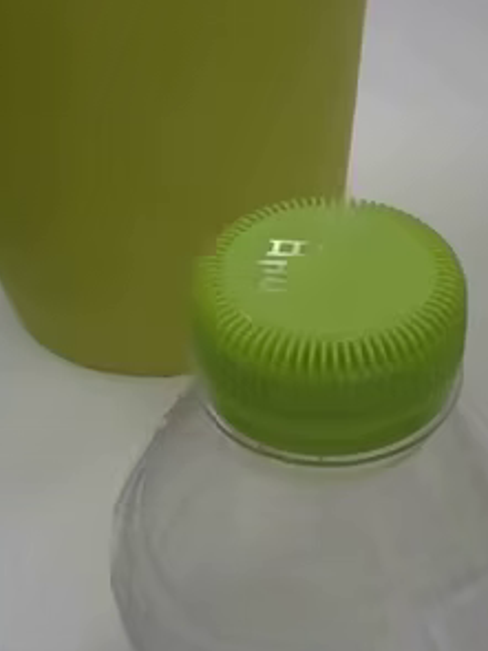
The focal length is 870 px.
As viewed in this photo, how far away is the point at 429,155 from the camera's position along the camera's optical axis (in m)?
0.49

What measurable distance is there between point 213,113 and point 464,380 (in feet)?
0.51

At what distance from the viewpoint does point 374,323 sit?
8.9 cm

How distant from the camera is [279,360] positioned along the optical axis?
0.09 meters

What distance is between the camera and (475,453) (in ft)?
1.08

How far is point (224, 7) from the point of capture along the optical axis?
0.27 metres

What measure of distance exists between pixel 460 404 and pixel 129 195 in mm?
155

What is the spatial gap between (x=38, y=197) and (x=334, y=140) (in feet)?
0.37

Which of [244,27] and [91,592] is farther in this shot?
[91,592]

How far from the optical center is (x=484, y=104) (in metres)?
0.53

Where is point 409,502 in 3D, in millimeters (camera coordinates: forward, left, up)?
(103, -20, -22)

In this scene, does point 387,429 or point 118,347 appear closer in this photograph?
point 387,429

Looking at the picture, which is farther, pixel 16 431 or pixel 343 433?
pixel 16 431

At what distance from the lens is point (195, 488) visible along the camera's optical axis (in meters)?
0.11

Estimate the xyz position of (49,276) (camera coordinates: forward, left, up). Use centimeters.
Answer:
(34.7, 7.5, 1.8)

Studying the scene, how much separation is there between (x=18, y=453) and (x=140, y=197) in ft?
0.38

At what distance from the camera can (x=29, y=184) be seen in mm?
310

